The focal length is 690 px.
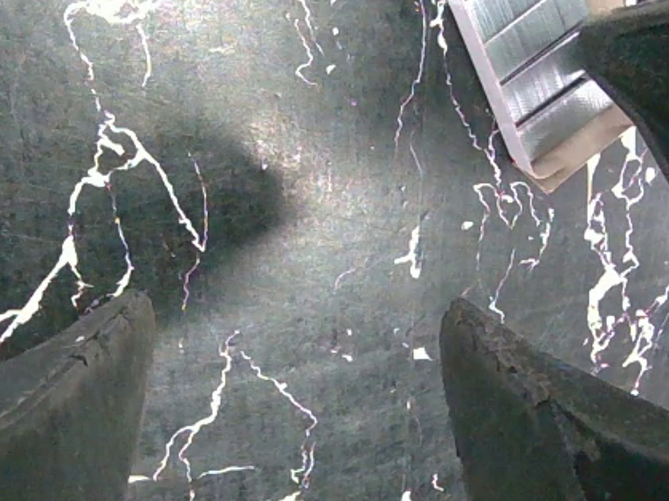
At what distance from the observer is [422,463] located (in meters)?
0.24

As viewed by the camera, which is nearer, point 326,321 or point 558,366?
point 558,366

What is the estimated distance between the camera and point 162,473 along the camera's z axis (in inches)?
7.64

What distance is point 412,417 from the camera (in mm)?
226

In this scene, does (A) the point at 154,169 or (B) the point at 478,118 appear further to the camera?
(B) the point at 478,118

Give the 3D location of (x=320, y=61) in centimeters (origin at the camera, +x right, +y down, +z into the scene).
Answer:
(-0.4, -4.7, 17.1)

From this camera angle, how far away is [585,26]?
172 mm

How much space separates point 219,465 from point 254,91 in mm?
108

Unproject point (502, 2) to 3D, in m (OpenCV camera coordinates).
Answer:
(0.044, -0.065, 0.179)

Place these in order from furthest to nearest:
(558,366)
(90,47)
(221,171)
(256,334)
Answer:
(256,334)
(221,171)
(90,47)
(558,366)

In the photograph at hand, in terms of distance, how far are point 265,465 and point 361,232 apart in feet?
0.25

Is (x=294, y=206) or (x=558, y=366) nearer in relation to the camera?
(x=558, y=366)

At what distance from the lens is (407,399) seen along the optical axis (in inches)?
8.78

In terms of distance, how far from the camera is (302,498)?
219 millimetres

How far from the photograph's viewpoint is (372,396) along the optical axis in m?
0.22

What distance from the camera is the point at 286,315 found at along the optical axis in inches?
7.61

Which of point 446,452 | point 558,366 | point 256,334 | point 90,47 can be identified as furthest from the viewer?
point 446,452

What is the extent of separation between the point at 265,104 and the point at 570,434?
0.378 ft

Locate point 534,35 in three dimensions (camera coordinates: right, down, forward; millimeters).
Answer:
(54, -58, 187)

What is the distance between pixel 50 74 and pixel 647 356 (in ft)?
0.75

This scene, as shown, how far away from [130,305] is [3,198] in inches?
1.74

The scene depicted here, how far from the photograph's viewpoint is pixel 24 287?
0.526 ft
